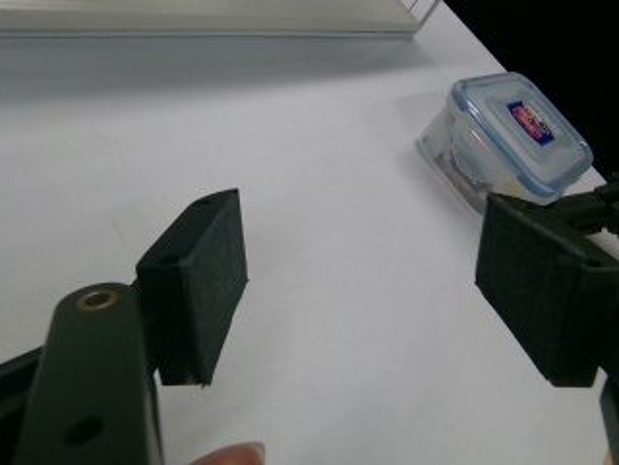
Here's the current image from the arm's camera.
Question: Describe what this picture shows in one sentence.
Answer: Two dark gripper jaws are open over a white surface, with a clear lidded plastic container at the right and part of a pale, flat-edged object at the top.

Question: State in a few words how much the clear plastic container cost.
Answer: Can't tell from the photo.

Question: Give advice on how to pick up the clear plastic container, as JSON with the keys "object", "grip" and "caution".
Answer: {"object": "clear plastic container", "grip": "hold it by opposite sides of the body, below the lid", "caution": "squeeze gently and keep it level, as there seems to be something inside"}

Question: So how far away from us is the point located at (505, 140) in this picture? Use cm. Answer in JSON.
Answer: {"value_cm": 25.2}

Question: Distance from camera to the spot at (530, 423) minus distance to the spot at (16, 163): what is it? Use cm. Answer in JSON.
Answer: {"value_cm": 4.5}

